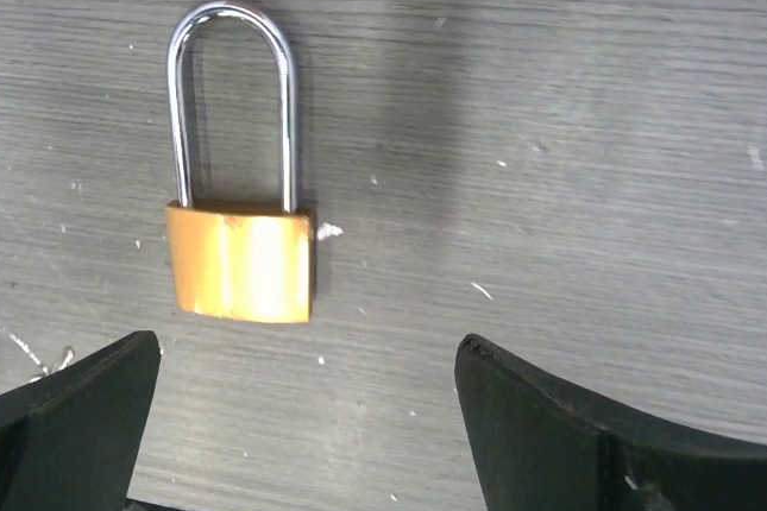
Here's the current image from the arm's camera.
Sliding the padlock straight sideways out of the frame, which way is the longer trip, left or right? right
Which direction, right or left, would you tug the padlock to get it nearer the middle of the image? right
